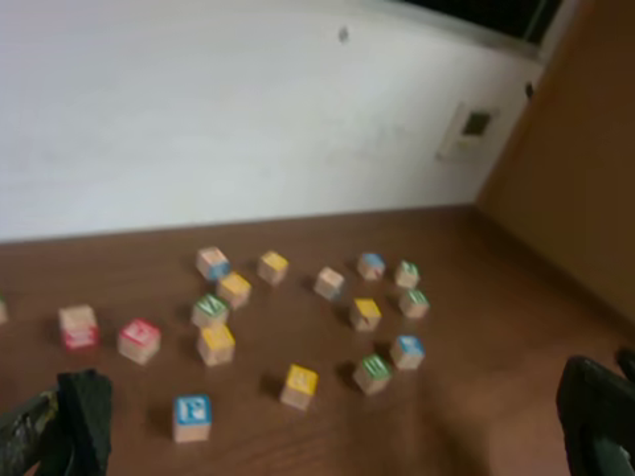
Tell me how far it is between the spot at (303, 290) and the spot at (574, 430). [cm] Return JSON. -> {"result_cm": 58.8}
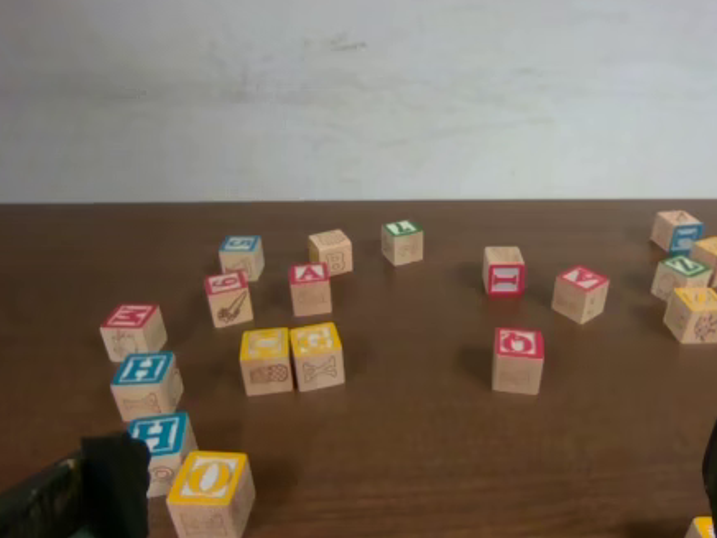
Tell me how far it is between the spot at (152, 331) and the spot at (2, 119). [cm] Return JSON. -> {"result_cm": 39.6}
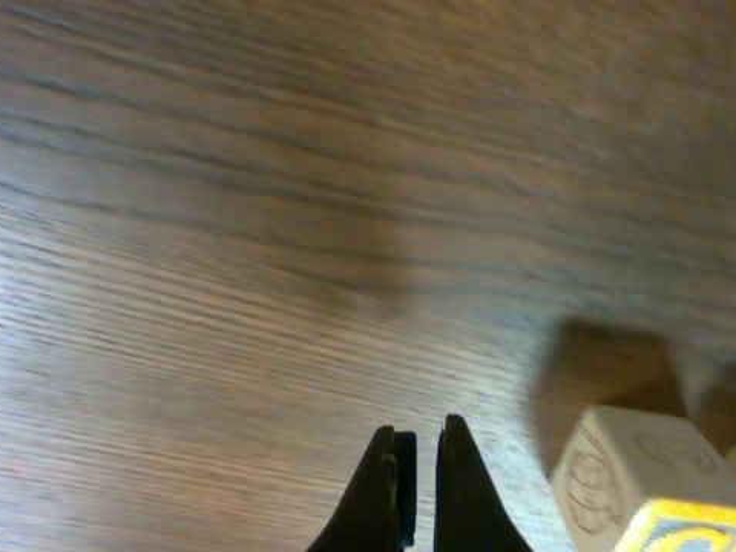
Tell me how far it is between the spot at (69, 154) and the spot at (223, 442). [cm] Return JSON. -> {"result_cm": 7.3}
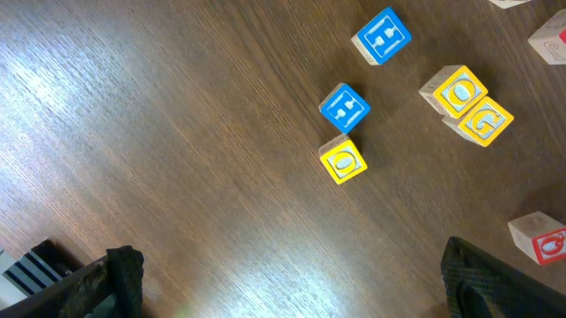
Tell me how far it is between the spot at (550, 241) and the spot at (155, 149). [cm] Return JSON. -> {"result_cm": 37.6}
